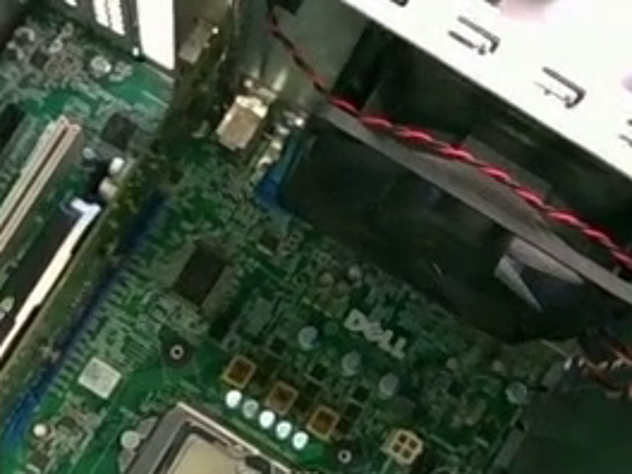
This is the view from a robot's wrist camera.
Comparing point [491, 63] with point [506, 353], the nearer to the camera is point [491, 63].
When point [140, 310] and point [343, 27] are compared by camera distance, the farther is point [140, 310].
The Euclidean distance from point [271, 94] to point [343, 27] measures 0.102 metres.
Out of point [525, 348] and point [101, 247], the one further from the camera is point [525, 348].
The segment joining point [101, 247] and point [506, 353] has a length of 0.162 metres.
Point [271, 94] appears at a camera distance of 0.337 metres.
